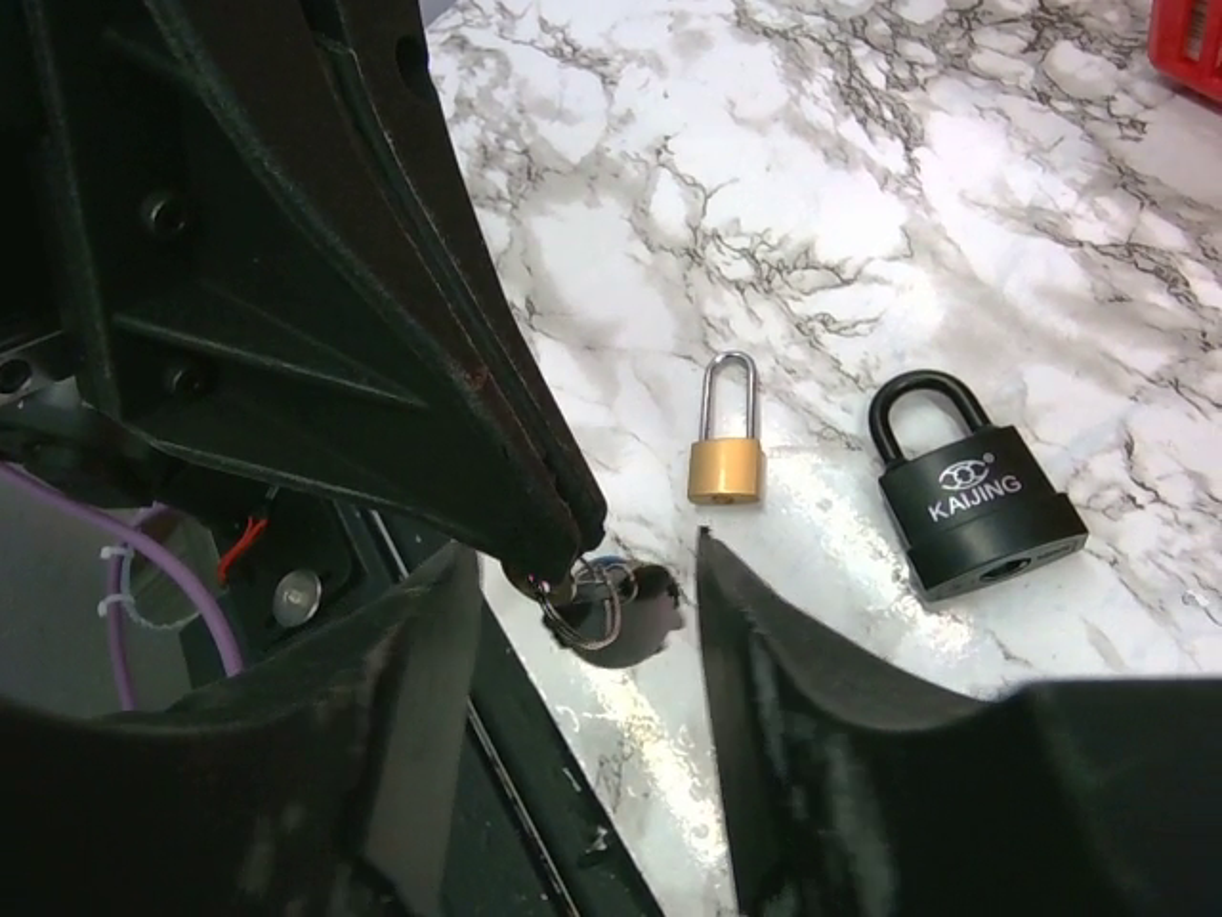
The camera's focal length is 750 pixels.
[request] To grasp the black padlock @ x=974, y=501, what opening width is needed, in cm? Round it.
[reply] 5
[request] Estimate how far the small brass padlock @ x=726, y=469 lies from the black padlock @ x=974, y=501 in the physical scene. Measure in cm. Round it.
[reply] 10
[request] From where this photo was taken, how far away is the black padlock @ x=974, y=501, in cm? Round it.
[reply] 26
[request] What is the longest measurement of the black padlock @ x=974, y=501, in cm? Round it.
[reply] 9
